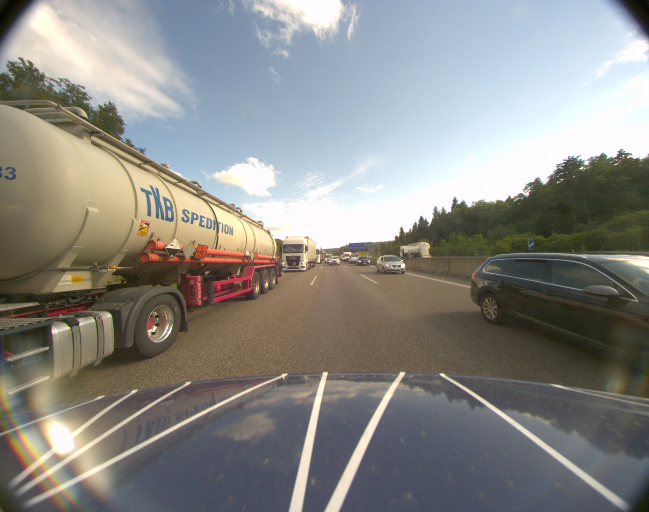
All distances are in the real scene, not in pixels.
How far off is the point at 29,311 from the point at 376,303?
7.43 metres

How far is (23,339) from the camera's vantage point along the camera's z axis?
2315 mm

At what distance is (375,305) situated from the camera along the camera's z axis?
7.47 metres

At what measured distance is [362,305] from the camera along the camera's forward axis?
24.8 feet

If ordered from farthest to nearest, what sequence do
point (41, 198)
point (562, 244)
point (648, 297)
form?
1. point (562, 244)
2. point (648, 297)
3. point (41, 198)

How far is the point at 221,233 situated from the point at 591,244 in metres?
49.2

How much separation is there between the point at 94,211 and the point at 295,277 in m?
15.8

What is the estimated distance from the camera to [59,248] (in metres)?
2.67

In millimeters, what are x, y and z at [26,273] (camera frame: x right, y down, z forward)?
(-3371, 170, 2565)

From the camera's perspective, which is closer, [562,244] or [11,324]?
[11,324]

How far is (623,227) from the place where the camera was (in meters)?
31.8

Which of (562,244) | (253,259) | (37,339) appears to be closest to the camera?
(37,339)

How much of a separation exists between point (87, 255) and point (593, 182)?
100 meters

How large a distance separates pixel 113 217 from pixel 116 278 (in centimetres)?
115

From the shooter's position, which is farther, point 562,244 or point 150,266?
point 562,244

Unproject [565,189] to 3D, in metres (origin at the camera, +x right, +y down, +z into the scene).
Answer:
(63.62, -18.40, 60.35)

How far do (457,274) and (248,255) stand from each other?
42.3 ft

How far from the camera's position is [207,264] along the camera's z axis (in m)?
5.60

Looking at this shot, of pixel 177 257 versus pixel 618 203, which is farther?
pixel 618 203

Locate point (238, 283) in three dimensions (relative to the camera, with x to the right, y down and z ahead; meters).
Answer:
(-2.64, 0.77, 6.93)

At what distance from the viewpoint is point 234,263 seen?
7.77 metres

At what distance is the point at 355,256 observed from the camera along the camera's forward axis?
44116 millimetres

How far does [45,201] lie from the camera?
8.18 ft
